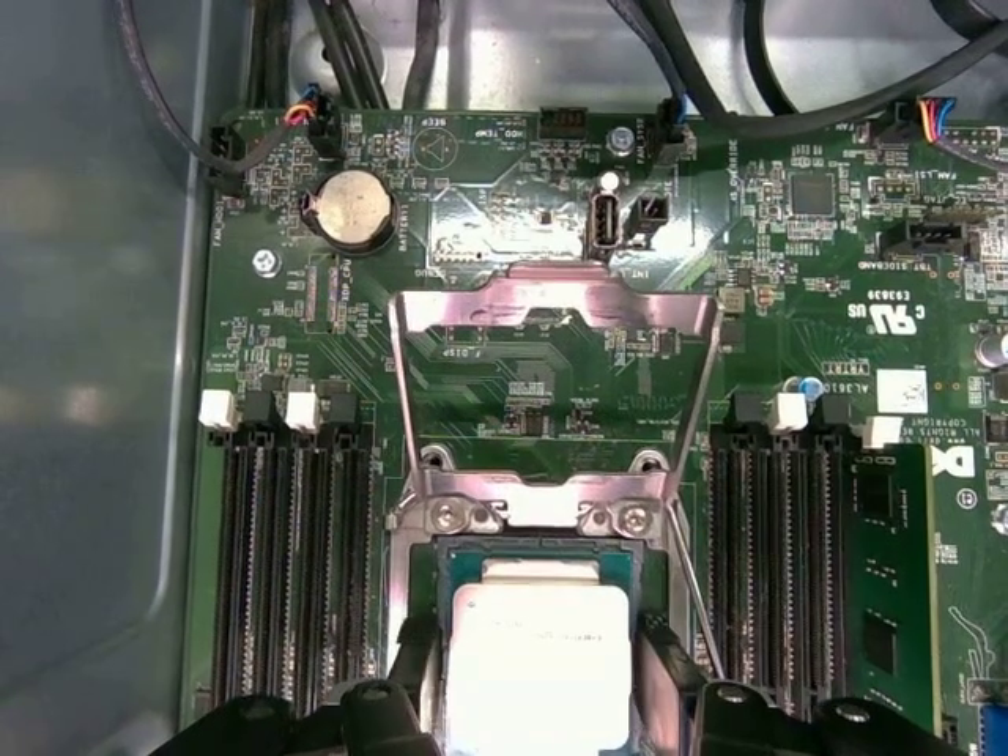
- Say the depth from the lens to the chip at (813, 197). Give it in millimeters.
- That's 167 millimeters.
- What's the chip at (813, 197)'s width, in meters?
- I'd put it at 0.011 meters.
